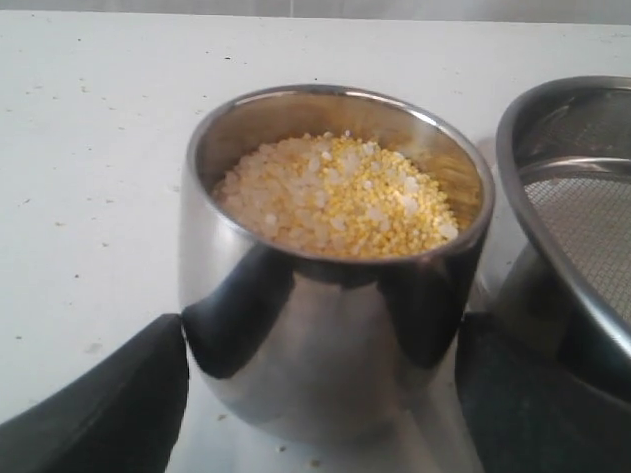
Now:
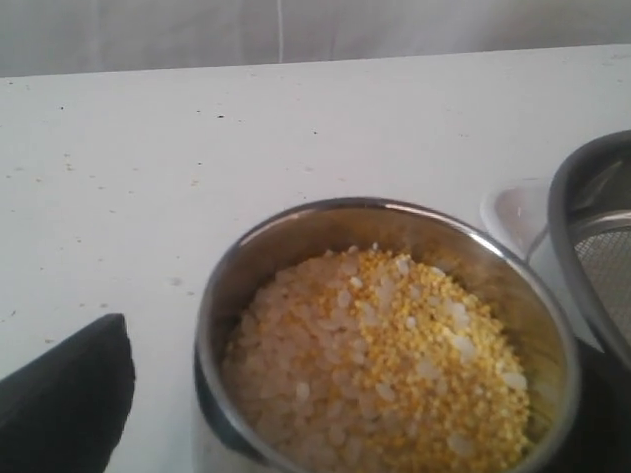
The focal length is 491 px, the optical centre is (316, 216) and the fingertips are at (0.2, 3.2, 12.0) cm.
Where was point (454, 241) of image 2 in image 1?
[410, 126]
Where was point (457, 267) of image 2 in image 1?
[414, 150]
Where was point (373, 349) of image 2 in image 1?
[333, 199]
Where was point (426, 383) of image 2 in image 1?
[372, 223]
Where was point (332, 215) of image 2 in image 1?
[312, 103]
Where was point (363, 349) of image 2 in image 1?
[325, 198]
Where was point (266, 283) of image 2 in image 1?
[250, 152]
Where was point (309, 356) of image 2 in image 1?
[279, 200]
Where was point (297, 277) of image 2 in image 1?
[277, 150]
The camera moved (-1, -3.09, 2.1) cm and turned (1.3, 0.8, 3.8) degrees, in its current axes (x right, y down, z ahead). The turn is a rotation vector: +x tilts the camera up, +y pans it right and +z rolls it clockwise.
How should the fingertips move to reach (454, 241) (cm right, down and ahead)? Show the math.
Same point in image 1: (410, 126)
Lens distortion: small
Without the rotation = (410, 126) rotated by (-1.3, -0.8, -3.8) degrees = (397, 132)
Shift in y = 132 − 241 = -109 px
Pixels from centre = 132 − 216 = -84 px
Depth = (focal length × move down − pixels from centre × move ahead) / shift = (491 × (-3.09) − (-84) × 2.1) / (-109) = (-1517.19 − (-176.4)) / (-109) = -1340.79 / (-109) = 12.3 cm
Right of the camera = (x − centre x) × depth / focal length = (454 − 316) × 12.3 / 491 = 3.5 cm
Down from the camera = (y − centre y) × depth / focal length = (241 − 216) × 12.3 / 491 = 0.6 cm
From the fingertips = (right, down, depth) − fingertips = (3.5, 0.6, 12.3) − (0.2, 3.2, 12.0) = (3.3, -2.6, 0.3) cm
Between the fingers? no
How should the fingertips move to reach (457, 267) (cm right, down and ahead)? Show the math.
Same point in image 1: (414, 150)
Lens distortion: small
Without the rotation = (414, 150) rotated by (-1.3, -0.8, -3.8) degrees = (402, 155)
Shift in y = 155 − 267 = -112 px
Pixels from centre = 155 − 216 = -61 px
Depth = (focal length × move down − pixels from centre × move ahead) / shift = (491 × (-3.09) − (-61) × 2.1) / (-112) = (-1517.19 − (-128.1)) / (-112) = -1389.09 / (-112) = 12.4 cm
Right of the camera = (x − centre x) × depth / focal length = (457 − 316) × 12.4 / 491 = 3.6 cm
Down from the camera = (y − centre y) × depth / focal length = (267 − 216) × 12.4 / 491 = 1.3 cm
From the fingertips = (right, down, depth) − fingertips = (3.6, 1.3, 12.4) − (0.2, 3.2, 12.0) = (3.4, -1.9, 0.4) cm
Between the fingers? maybe
